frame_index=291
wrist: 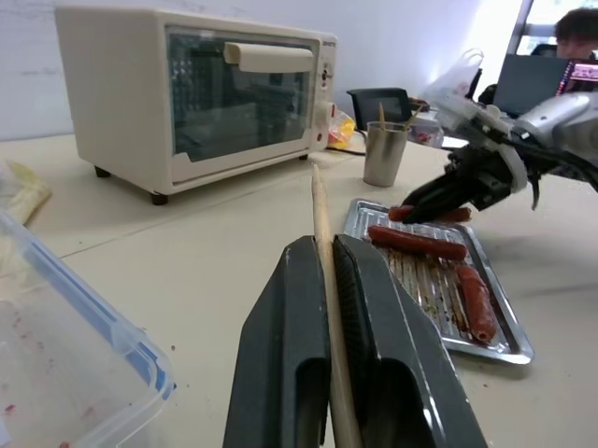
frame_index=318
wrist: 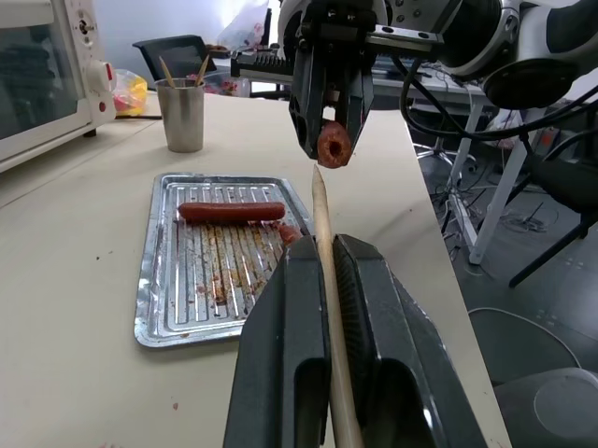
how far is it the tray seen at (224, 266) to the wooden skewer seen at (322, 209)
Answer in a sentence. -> I get 7.0in.
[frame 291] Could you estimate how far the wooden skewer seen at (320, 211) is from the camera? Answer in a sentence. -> The camera is 4.5in from the wooden skewer seen at (320, 211).
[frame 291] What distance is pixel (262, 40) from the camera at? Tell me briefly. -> Roughly 17.2in.
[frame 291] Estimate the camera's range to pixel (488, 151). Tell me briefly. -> Estimated at 13.3in.
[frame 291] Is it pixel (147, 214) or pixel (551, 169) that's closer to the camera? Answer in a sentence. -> Pixel (551, 169) is closer to the camera.
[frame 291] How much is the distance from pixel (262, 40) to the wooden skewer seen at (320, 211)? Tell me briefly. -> Somewhere around 15.5in.
